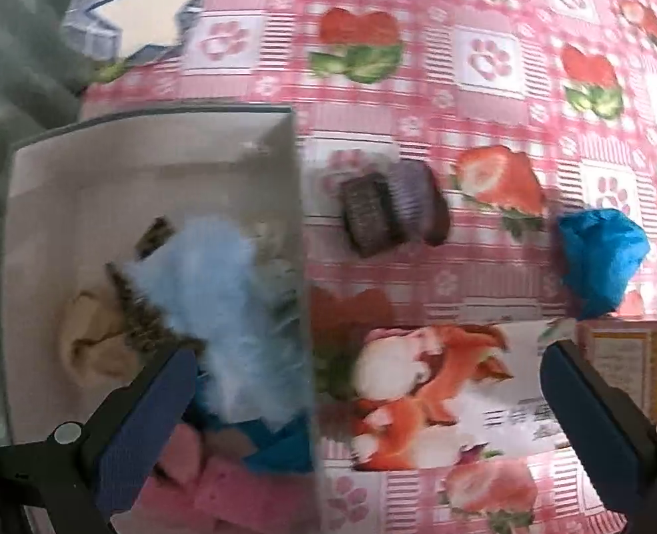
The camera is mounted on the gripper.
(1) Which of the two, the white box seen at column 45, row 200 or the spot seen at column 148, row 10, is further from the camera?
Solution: The spot seen at column 148, row 10
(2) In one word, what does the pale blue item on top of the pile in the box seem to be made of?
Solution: Fabric
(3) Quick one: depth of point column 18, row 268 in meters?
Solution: 0.225 m
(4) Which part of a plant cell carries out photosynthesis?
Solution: The chloroplast
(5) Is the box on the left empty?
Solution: No, it has several soft-looking items inside.
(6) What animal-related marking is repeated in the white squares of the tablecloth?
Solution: Pink paw prints
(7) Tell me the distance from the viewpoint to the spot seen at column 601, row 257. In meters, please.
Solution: 0.262 m
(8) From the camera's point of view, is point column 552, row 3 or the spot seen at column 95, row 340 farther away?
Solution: Point column 552, row 3
